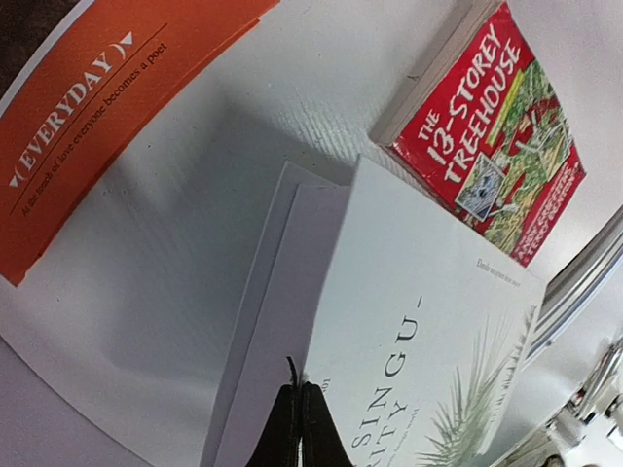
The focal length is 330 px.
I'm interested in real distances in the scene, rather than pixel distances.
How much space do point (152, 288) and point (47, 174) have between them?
9.4cm

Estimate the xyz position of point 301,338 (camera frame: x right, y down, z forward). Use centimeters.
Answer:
(0.0, 3.3, 9.5)

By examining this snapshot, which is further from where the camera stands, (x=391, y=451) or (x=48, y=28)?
(x=391, y=451)

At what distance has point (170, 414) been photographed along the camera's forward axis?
0.715ft

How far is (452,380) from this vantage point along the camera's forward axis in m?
0.150

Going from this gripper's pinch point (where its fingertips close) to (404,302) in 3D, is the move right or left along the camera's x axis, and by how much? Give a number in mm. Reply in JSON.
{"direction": "right", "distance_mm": 37}

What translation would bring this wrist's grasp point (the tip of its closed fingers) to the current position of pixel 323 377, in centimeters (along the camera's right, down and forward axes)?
(0.7, -0.7, 0.2)

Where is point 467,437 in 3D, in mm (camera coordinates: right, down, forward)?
(122, 155, 190)

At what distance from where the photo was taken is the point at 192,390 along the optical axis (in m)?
0.214

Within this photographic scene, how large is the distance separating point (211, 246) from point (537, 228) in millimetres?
266

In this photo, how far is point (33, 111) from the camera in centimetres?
9.5

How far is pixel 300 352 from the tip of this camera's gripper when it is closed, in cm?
1.6

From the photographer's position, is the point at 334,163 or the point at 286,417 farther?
the point at 334,163

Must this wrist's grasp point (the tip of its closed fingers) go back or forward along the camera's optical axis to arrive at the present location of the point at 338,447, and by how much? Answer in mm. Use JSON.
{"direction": "back", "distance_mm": 32}

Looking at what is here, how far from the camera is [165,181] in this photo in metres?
0.160

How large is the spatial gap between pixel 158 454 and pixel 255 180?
262 mm

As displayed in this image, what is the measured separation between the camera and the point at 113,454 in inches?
7.95

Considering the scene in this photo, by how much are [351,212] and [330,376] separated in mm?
51

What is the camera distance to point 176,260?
177mm

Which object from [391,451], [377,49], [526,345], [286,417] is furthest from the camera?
[526,345]

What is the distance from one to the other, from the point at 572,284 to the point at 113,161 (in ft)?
1.625

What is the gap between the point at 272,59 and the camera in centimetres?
15.3

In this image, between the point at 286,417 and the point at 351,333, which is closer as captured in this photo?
the point at 286,417

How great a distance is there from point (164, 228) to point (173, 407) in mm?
147

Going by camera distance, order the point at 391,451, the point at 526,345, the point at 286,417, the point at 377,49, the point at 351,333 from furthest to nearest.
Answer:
the point at 526,345 → the point at 377,49 → the point at 391,451 → the point at 351,333 → the point at 286,417

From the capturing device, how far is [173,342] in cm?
19.5

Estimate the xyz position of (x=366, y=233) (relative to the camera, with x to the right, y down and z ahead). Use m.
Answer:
(0.019, 0.002, 0.099)
